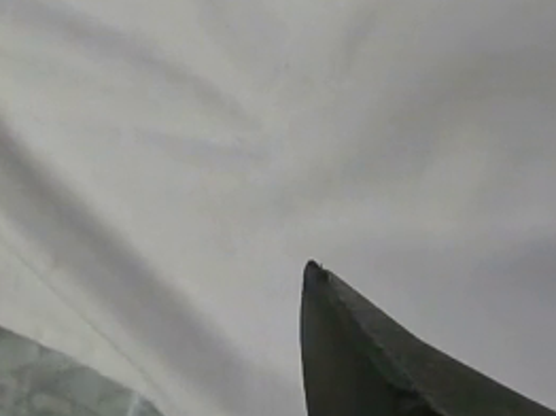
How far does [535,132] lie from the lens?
0.213 metres

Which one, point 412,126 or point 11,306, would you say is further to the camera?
point 11,306

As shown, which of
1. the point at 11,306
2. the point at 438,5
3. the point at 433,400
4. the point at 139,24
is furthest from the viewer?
the point at 11,306

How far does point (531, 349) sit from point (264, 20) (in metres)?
0.111

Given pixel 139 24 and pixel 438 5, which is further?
pixel 139 24

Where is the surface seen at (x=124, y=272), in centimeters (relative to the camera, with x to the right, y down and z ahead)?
(-4.9, 2.0, 26.1)

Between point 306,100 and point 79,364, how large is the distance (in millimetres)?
117

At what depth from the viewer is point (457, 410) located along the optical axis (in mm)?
87

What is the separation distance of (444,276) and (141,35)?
11.2cm

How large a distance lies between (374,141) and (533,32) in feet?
0.154

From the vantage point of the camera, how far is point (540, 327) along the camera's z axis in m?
0.219

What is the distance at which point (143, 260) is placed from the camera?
25.8 cm

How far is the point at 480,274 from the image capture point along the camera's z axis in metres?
0.222

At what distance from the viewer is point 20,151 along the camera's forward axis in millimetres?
270

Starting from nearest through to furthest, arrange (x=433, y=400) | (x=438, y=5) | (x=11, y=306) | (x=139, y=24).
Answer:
(x=433, y=400), (x=438, y=5), (x=139, y=24), (x=11, y=306)

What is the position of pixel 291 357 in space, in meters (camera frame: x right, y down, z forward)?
(0.003, 0.043, 0.244)

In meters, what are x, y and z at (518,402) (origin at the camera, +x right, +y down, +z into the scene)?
(0.025, 0.020, 0.092)

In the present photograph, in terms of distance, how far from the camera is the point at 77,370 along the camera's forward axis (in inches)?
10.75

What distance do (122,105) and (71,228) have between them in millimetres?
45

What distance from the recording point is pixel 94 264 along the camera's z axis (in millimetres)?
265

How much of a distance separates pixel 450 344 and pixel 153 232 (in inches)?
3.63

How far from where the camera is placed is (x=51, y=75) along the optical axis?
261 millimetres

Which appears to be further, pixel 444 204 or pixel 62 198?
pixel 62 198
